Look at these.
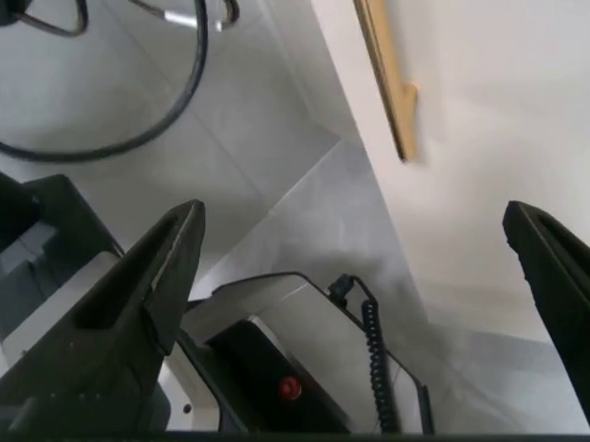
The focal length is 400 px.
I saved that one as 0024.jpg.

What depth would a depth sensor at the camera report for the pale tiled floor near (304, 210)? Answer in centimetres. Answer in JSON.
{"answer_cm": 95.8}
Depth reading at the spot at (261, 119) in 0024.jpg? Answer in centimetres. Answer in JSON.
{"answer_cm": 88.3}
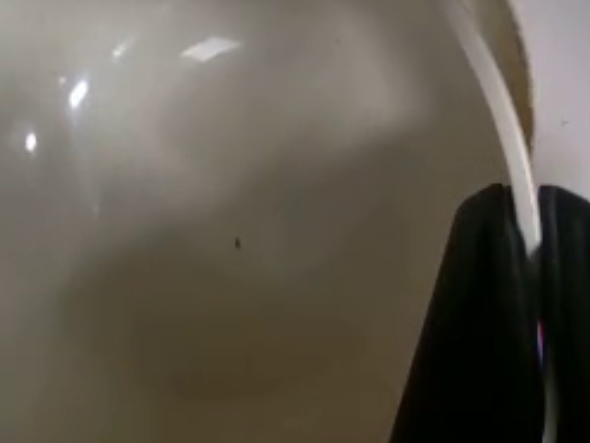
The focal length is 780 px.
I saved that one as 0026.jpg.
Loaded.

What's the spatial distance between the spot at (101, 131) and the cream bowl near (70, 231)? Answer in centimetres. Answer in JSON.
{"answer_cm": 2.6}
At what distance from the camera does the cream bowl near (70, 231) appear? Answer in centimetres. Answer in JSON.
{"answer_cm": 21.0}
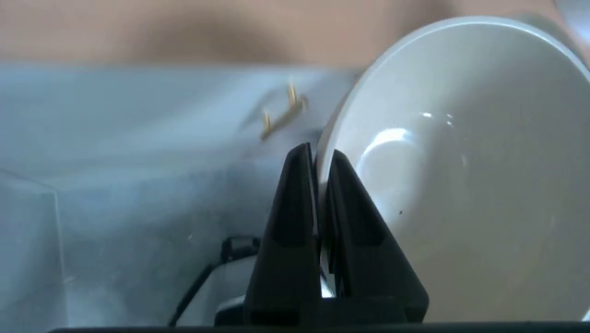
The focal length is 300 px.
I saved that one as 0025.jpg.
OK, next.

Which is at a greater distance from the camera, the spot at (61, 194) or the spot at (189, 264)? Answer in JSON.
{"answer": "spot at (189, 264)"}
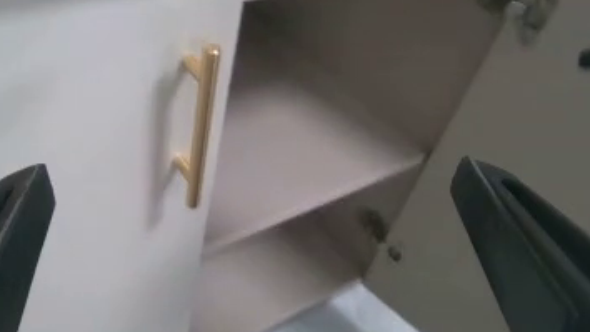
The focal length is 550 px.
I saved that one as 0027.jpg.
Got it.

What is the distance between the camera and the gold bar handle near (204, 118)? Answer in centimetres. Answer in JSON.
{"answer_cm": 38.1}
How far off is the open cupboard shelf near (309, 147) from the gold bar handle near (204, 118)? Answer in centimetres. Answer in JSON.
{"answer_cm": 38.9}
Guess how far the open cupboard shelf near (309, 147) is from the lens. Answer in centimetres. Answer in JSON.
{"answer_cm": 76.2}
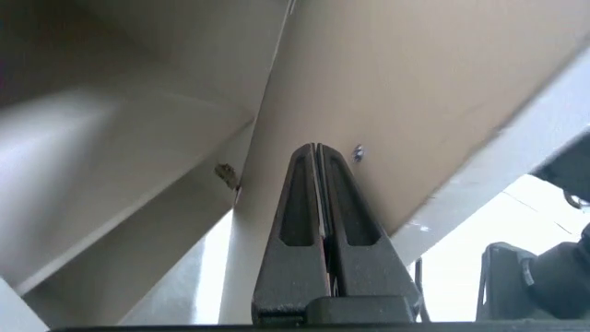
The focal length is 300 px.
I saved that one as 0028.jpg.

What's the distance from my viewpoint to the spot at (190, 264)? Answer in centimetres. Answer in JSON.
{"answer_cm": 72.9}
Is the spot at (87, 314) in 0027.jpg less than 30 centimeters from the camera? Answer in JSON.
{"answer": false}
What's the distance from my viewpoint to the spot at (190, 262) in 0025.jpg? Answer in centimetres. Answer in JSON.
{"answer_cm": 91.1}
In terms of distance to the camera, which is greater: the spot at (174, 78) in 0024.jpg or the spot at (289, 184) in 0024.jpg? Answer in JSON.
{"answer": "spot at (289, 184) in 0024.jpg"}
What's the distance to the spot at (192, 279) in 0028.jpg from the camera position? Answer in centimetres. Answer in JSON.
{"answer_cm": 71.9}
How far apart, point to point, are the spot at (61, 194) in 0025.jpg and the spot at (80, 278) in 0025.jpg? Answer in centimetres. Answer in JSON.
{"answer_cm": 22.7}
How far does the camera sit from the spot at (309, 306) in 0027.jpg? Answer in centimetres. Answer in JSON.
{"answer_cm": 91.6}
